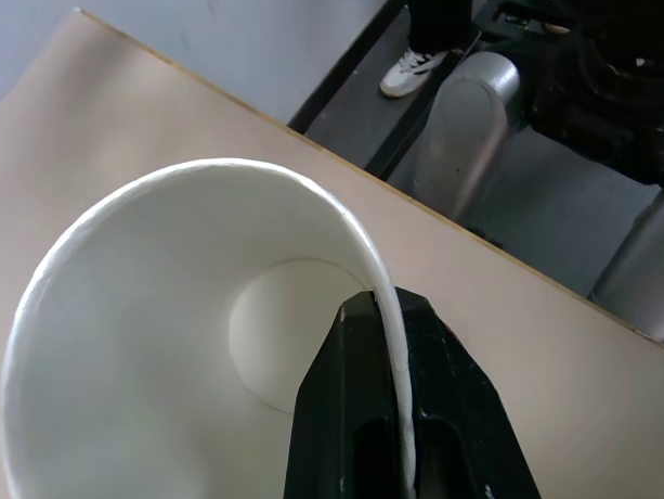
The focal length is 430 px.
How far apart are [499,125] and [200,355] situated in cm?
43.0

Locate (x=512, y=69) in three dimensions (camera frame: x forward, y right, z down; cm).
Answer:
(44.5, 18.9, -18.8)

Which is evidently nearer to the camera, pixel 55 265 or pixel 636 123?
pixel 55 265

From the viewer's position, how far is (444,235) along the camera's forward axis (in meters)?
0.277

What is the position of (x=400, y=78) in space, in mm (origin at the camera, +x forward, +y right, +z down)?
(1070, 171, -429)

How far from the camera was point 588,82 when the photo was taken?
1.271 ft

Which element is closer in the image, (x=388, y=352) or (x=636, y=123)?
(x=388, y=352)

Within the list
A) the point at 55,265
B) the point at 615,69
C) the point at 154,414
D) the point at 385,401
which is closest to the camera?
the point at 385,401

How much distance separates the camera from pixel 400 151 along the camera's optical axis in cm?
105.3

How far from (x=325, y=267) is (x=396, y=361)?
0.069 meters

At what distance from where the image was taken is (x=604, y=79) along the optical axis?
14.74 inches

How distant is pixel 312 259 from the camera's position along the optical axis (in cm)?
13.2

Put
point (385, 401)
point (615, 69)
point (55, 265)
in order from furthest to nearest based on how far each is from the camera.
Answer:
point (615, 69) → point (55, 265) → point (385, 401)

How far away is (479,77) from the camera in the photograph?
1.451 ft

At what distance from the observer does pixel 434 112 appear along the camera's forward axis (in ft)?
1.641

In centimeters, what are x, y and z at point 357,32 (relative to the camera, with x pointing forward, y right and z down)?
(108.1, 6.6, -55.3)

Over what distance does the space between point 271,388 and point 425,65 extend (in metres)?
1.067

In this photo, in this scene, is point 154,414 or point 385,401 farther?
point 154,414

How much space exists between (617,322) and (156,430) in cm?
24.2

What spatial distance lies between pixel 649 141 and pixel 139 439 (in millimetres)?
465

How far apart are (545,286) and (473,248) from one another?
0.047m

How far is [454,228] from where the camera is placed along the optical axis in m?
0.277

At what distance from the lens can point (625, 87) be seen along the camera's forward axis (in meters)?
0.367
